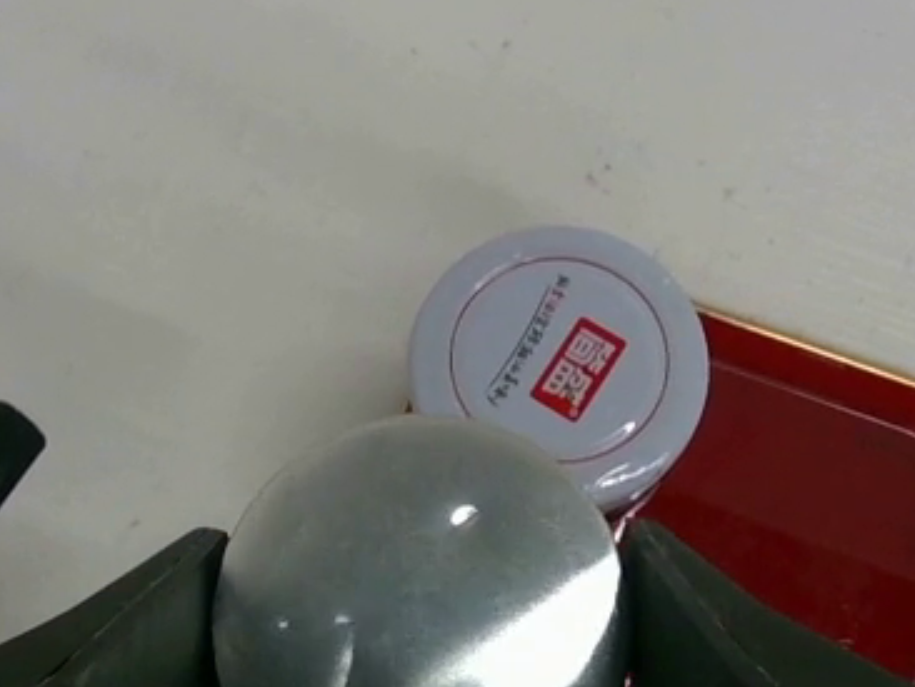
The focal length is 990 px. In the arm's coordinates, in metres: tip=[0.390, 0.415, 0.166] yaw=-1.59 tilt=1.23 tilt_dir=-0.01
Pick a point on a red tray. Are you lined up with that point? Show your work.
Red tray: at (841, 485)
Going straight down, the gripper lands at: (426, 548)
Error right in the image ≈ 0.112 m
Error up in the image ≈ 0.047 m
Image right, in the arm's axes = (cos(yaw), sin(yaw)) = (cos(-1.59), sin(-1.59)) = (-0.019, -1.000)
Image up, in the arm's axes = (-sin(yaw), cos(yaw)) = (1.000, -0.019)
Move = error right × image right + error up × image up = 0.112 × (-0.019, -1.000) + 0.047 × (1.000, -0.019) = (0.045, -0.113) m
Goal = tip + move = (0.390, 0.415) + (0.045, -0.113) = (0.435, 0.302) m
Distance to move = √(0.045² + (-0.113)²) = 0.122 m
Lined up (within 0.02 m)? 0.122 ≥ 0.02, so no
